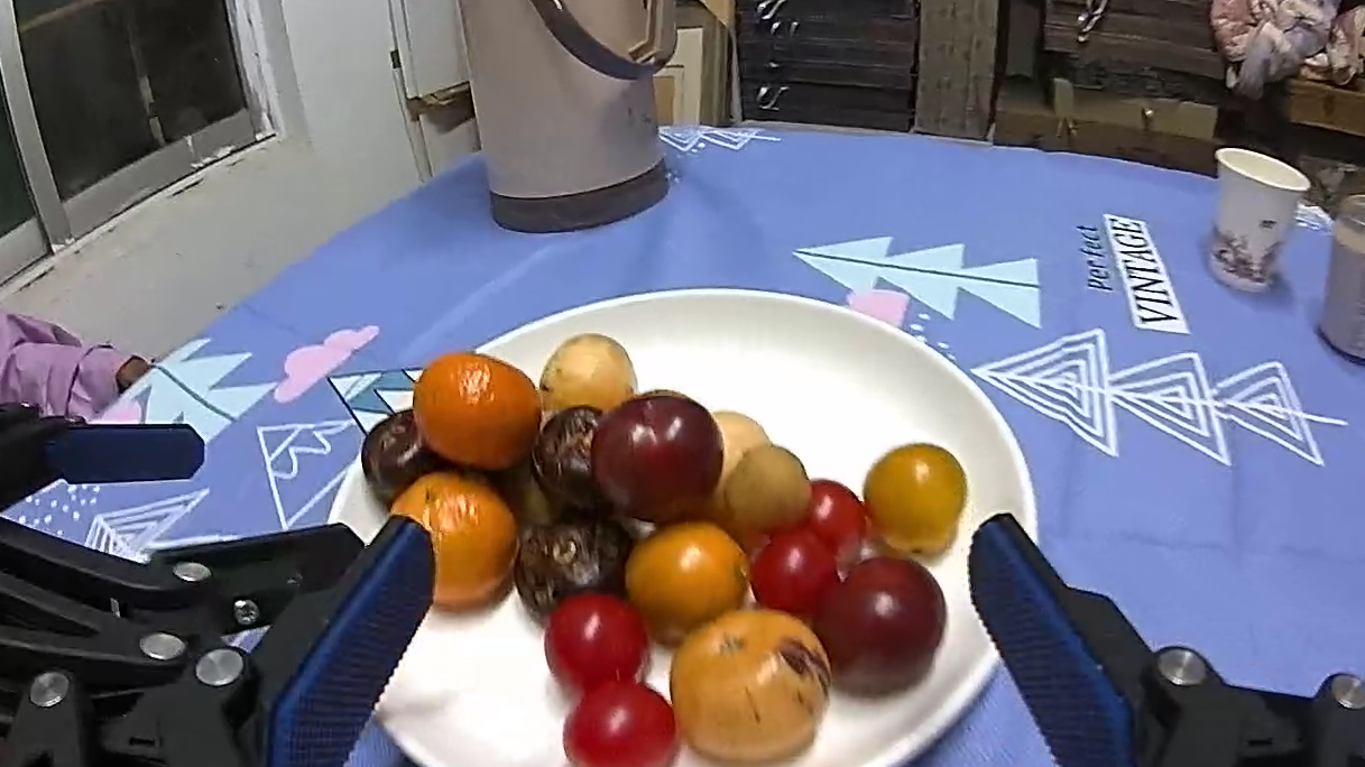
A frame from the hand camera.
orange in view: yes
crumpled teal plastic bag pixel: not in frame
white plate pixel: 800,326
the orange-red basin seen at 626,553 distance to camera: no orange-red basin in this image
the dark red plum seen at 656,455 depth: 0.197 meters
